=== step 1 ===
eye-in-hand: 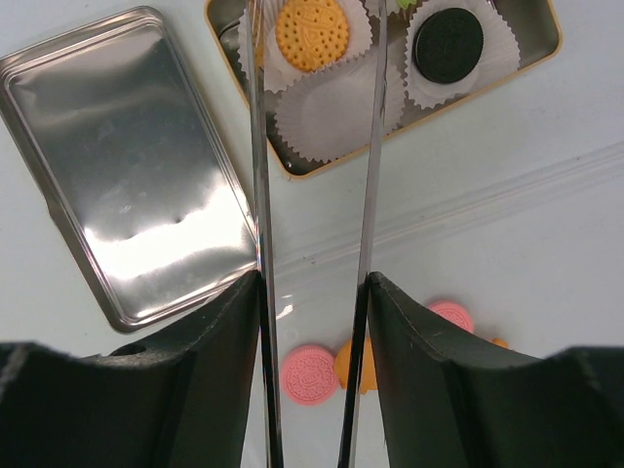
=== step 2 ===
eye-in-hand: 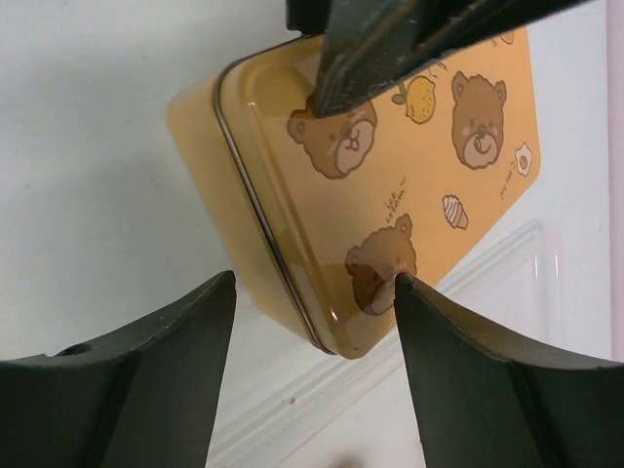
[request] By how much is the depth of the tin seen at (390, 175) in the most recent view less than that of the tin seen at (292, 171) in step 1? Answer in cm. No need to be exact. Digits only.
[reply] 7
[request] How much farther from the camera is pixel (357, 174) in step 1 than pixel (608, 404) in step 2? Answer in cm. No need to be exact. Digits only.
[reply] 23
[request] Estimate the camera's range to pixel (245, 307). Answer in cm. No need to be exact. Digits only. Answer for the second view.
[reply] 19
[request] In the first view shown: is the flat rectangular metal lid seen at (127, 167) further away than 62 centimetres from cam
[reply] No.
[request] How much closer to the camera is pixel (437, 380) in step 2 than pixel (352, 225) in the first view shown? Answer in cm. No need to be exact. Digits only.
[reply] 18
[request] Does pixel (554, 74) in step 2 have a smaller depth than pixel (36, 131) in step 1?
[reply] No.
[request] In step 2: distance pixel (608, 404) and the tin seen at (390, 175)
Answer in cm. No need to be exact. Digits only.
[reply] 12
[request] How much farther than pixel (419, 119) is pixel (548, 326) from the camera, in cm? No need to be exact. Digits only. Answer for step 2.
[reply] 24
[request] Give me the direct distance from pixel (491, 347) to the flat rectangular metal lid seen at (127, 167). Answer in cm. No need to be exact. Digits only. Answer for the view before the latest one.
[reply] 26
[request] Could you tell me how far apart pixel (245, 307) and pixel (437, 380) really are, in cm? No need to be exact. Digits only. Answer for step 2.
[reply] 12
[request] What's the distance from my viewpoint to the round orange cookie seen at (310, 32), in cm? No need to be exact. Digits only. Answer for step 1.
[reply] 25
